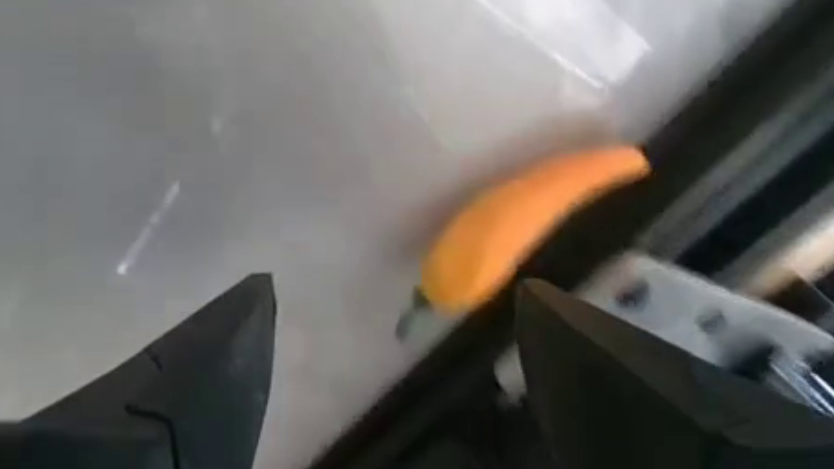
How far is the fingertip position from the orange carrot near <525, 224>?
37 mm.
